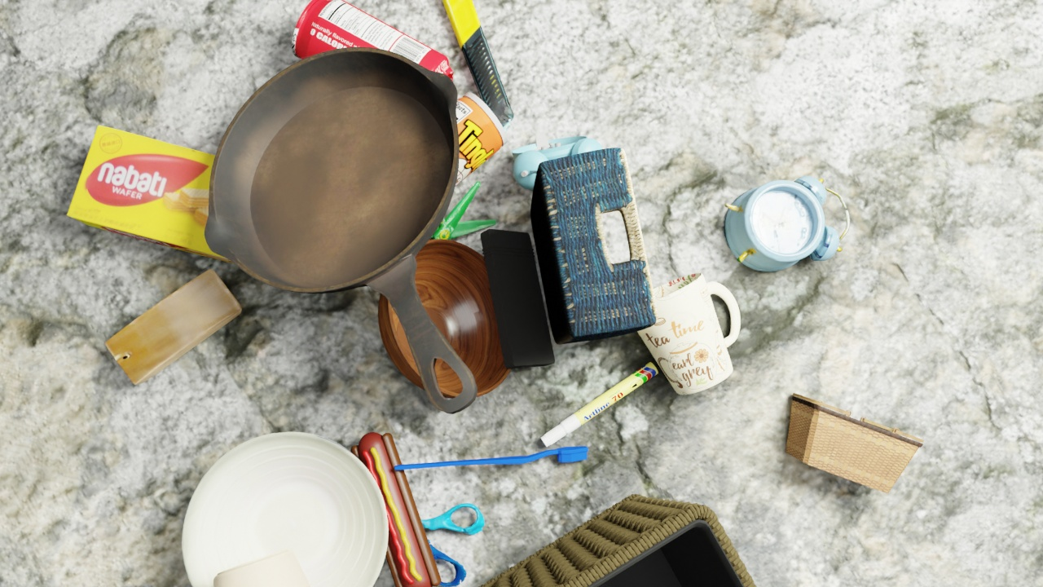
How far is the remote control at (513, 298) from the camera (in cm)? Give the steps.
Edges: (503, 229), (529, 367)
True size across the line of sight ≈ 13.4 cm
Apparent size = √((529 - 503)² + (367 - 229)²) = 140 px
Focal length ≈ 750 px
Distance from the camera = focal length × true size / apparent size = 750 × 13.4 / 140 = 71.8 cm
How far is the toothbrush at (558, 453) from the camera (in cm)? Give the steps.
Edges: (394, 468), (588, 453)
True size across the line of sight ≈ 18.3 cm
Apparent size = √((588 - 394)² + (468 - 453)²) = 195 px
Distance from the camera = focal length × true size / apparent size = 750 × 18.3 / 195 = 70.4 cm
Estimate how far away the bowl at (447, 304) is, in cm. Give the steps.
Edges: (445, 240), (446, 397)
True size across the line of sight ≈ 14.5 cm
Apparent size = √((446 - 445)² + (397 - 240)²) = 157 px
Distance from the camera = focal length × true size / apparent size = 750 × 14.5 / 157 = 69.3 cm
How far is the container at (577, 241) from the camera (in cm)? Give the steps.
Edges: (571, 155), (607, 337)
True size across the line of sight ≈ 16.3 cm
Apparent size = √((607 - 571)² + (337 - 155)²) = 186 px
Distance from the camera = focal length × true size / apparent size = 750 × 16.3 / 186 = 65.7 cm
